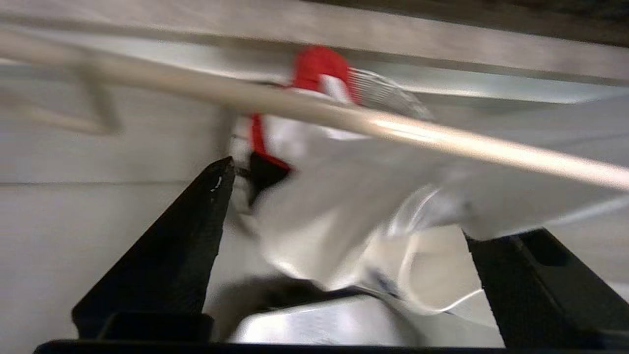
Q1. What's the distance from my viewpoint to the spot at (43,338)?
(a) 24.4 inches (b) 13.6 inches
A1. (a) 24.4 inches

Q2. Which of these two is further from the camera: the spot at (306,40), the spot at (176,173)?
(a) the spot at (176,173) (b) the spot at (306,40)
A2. (a) the spot at (176,173)

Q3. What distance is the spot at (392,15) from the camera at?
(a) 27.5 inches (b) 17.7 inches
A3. (a) 27.5 inches

